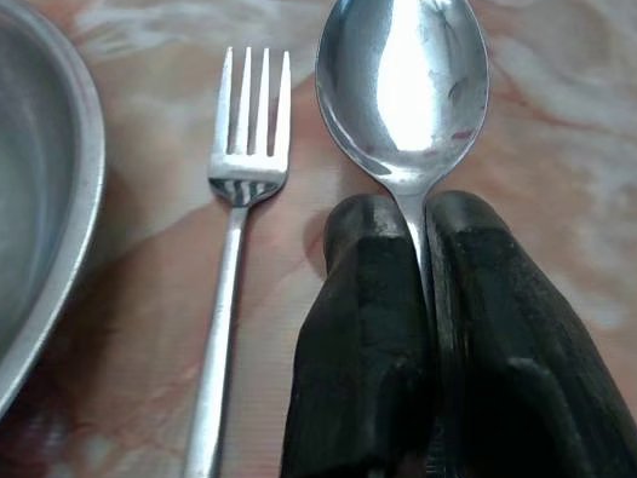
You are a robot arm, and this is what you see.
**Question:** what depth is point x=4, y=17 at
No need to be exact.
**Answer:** 14 cm

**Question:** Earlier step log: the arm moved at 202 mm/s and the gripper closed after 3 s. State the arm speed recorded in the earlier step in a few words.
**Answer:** 202 mm/s

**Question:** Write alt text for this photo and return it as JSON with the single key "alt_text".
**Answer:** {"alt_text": "Black gripper fingers around a metal spoon, with a fork and the rim of a round metal container to the left on a marble-patterned surface."}

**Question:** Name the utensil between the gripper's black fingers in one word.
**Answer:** Spoon

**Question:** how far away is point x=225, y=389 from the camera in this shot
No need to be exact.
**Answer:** 11 cm

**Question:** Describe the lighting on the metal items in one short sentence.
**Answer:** Light reflects off the shiny metal, leaving a bright glare in the bowl of the spoon.

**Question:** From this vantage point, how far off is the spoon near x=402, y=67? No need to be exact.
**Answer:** 12 cm

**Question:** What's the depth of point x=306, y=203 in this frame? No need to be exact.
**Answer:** 14 cm

